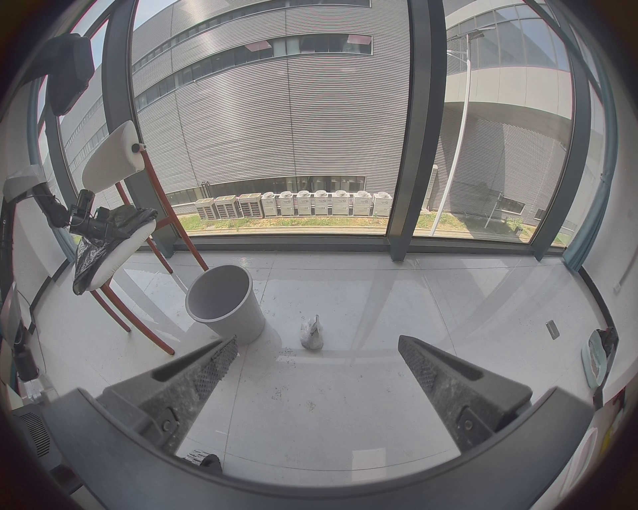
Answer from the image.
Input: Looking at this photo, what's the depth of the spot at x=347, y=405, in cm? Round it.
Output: 42 centimeters
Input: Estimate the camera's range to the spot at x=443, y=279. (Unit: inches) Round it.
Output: 31 inches
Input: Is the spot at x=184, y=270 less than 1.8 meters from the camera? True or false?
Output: True
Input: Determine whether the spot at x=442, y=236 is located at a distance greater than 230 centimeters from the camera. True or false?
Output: False
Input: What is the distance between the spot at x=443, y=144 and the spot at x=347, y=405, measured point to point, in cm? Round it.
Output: 112 centimeters
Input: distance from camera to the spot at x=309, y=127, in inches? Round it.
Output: 25 inches
